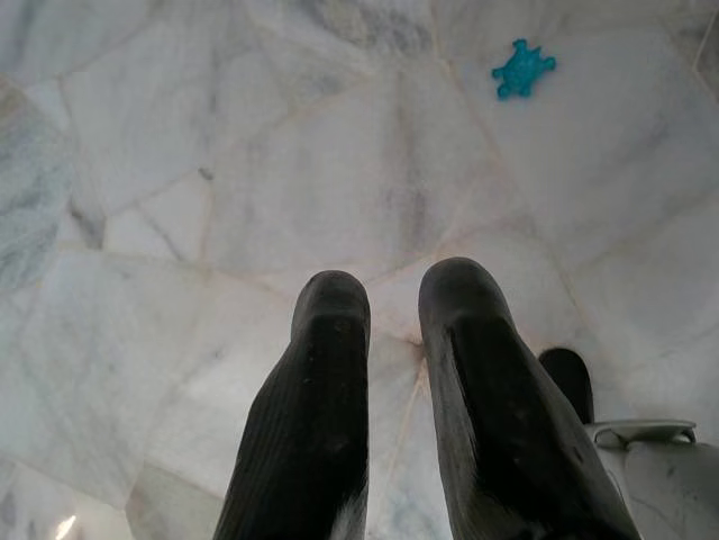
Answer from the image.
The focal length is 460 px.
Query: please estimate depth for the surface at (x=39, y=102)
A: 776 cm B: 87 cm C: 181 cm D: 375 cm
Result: B
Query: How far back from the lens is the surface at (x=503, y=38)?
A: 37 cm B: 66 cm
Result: B
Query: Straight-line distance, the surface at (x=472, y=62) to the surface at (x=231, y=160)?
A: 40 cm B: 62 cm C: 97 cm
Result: A
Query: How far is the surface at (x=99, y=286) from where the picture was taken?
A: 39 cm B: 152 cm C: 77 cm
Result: C
